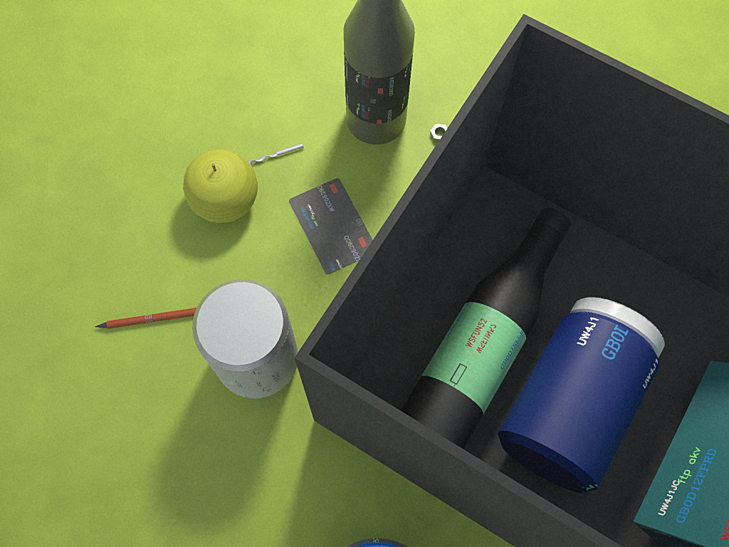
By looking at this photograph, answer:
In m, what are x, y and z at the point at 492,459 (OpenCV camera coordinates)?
(0.109, 0.158, 0.689)

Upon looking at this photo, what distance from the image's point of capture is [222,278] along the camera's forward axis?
2.454 feet

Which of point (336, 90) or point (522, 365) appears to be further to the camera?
point (336, 90)

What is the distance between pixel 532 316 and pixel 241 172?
0.284m

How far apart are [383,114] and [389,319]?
0.188m

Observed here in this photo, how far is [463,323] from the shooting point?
0.678 meters

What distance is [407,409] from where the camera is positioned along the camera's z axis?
657mm

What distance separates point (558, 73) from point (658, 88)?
3.04 inches

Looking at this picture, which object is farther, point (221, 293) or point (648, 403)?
point (648, 403)

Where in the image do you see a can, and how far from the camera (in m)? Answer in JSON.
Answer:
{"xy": [246, 337], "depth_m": 0.614}

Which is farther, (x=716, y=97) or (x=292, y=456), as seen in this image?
(x=716, y=97)

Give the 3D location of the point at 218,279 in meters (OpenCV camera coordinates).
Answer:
(-0.134, 0.006, 0.747)

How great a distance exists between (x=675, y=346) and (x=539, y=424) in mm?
185

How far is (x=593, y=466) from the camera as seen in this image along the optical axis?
612 millimetres

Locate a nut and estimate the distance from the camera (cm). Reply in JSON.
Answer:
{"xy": [437, 129], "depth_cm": 79.8}

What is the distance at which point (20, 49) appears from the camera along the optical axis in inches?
32.81

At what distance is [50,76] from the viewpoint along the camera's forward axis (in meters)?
0.822

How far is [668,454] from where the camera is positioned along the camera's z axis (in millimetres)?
656

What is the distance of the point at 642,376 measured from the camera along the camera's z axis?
63.9cm
